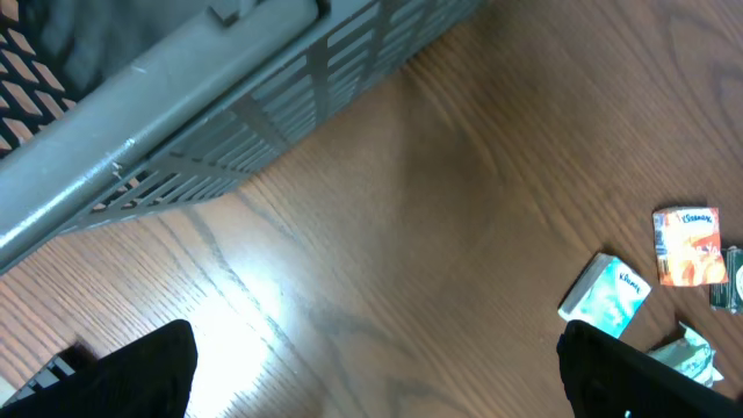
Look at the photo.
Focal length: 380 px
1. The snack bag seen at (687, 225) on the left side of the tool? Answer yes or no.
no
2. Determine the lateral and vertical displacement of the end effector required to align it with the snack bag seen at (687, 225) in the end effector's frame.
Move 297mm right and 97mm down.
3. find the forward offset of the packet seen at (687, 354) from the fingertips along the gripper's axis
Approximately 189mm.
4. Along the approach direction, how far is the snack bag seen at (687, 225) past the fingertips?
Close to 241mm.
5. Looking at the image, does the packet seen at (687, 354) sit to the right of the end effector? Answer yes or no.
yes
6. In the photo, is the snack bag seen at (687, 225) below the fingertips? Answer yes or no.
No.
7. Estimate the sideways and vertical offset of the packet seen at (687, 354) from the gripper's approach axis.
Go 300mm right and 209mm down.
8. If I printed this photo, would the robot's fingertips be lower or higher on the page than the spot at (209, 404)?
In the photo, the robot's fingertips appear higher than the spot at (209, 404).
